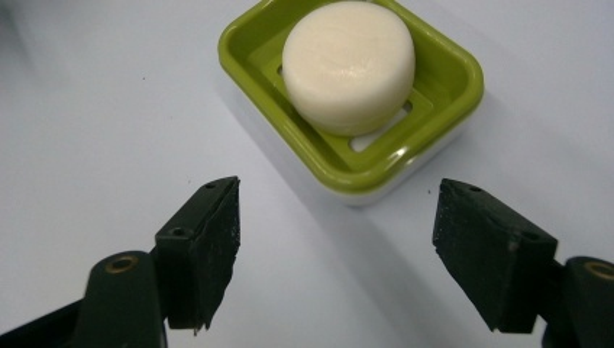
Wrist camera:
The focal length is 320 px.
Guess how far the soap dish at (440, 71) is from the lens. Answer in a sentence.
Judging by eye, the soap dish at (440, 71) is 16.0 cm from the camera.

Does the gap between the lens and the round soap bar at (349, 61) exceed 7 cm?
Yes

Pixel (73, 190) — depth? Answer in a sentence.
From the viewpoint of this photo, pixel (73, 190) is 21.2 cm away.

Camera-to-pixel (364, 229) range? Answer in a sentence.
The range from the camera to pixel (364, 229) is 16.3 cm.

Which lies at a shorter distance from the camera: pixel (603, 242) or pixel (180, 65)? Answer in a sentence.
Pixel (603, 242) and pixel (180, 65) differ in depth, and the closer of them is pixel (603, 242).

Hey, which is nearer the camera, pixel (472, 199) or pixel (151, 93)? Answer in a sentence.
Looking at pixel (472, 199) and pixel (151, 93), what sits nearer the lens is pixel (472, 199).

